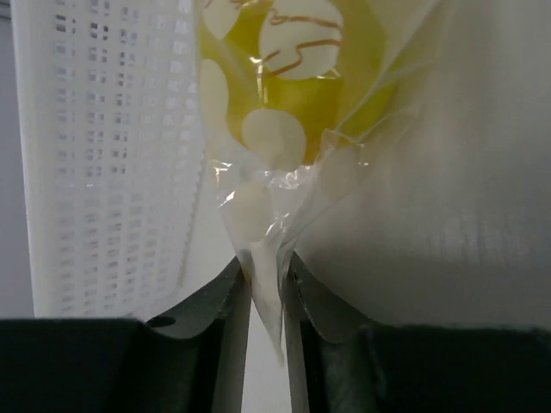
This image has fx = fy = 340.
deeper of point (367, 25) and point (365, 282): point (365, 282)
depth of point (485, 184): 8.4 cm
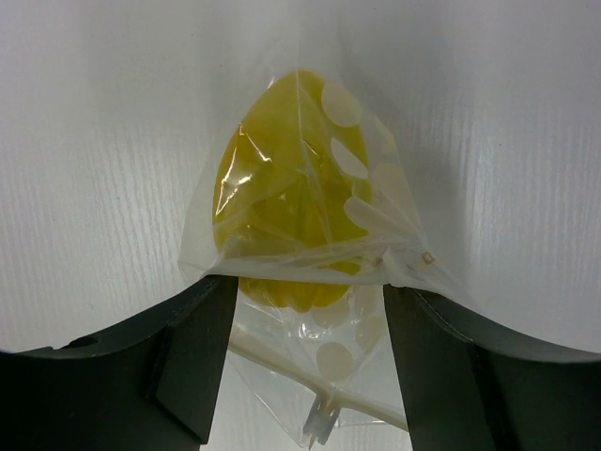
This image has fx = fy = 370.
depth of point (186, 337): 9.3 cm
